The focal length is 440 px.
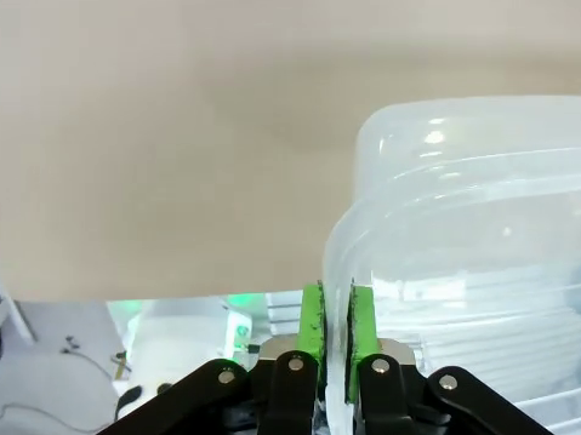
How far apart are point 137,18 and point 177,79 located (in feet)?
0.196

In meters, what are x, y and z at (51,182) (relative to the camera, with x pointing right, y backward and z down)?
(-0.226, -0.373, -0.032)

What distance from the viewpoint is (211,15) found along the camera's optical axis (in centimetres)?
30.6

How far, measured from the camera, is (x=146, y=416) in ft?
0.311

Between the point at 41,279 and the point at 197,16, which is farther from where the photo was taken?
the point at 41,279

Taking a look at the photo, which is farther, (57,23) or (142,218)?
(142,218)

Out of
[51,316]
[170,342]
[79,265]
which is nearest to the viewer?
[79,265]

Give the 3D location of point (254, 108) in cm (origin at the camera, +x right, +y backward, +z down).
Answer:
(-2.9, -34.3, -8.7)

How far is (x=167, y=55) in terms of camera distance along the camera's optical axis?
0.321 metres

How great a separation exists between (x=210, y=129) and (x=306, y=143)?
80 mm

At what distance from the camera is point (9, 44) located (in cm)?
30.7

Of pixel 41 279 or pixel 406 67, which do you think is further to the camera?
pixel 41 279

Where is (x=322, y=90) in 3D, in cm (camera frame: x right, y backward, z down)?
(2.4, -33.7, -10.0)

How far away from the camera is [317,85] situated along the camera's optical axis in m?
0.335

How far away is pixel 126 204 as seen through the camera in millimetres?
385

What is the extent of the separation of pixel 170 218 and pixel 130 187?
4.7 centimetres

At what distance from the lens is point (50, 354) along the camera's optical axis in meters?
1.718

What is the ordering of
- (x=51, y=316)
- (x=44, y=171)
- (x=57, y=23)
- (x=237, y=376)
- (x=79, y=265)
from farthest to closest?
(x=51, y=316) > (x=79, y=265) > (x=44, y=171) > (x=57, y=23) > (x=237, y=376)

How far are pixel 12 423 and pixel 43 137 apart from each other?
2.561 meters

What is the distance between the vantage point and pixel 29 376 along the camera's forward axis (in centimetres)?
180.7

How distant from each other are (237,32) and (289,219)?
16.9 cm

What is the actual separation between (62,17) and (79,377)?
1.911 meters

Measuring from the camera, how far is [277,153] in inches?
14.27
